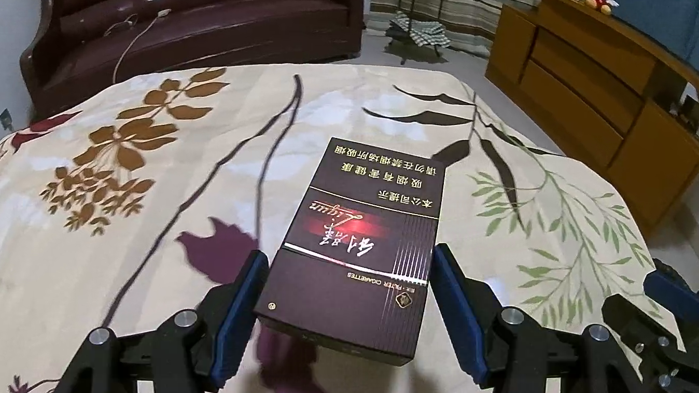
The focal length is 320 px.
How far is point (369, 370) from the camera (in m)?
0.138
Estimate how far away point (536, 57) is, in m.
1.347
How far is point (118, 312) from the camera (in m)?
0.141
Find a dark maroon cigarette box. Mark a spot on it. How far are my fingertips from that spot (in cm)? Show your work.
Where the fingertips would meet: pixel (347, 258), depth ≈ 13.1 cm
Dark maroon cigarette box: pixel (350, 267), depth ≈ 10.5 cm
Ahead = object depth − fingertip depth = 10.5 − 13.1 = -2.6 cm
Right of the fingertips ≈ 0.1 cm
Down from the fingertips ≈ -0.3 cm
Straight-line distance = √(ahead² + right² + down²) = √((-2.6)² + 0.1² + (-0.3)²) = 2.6 cm
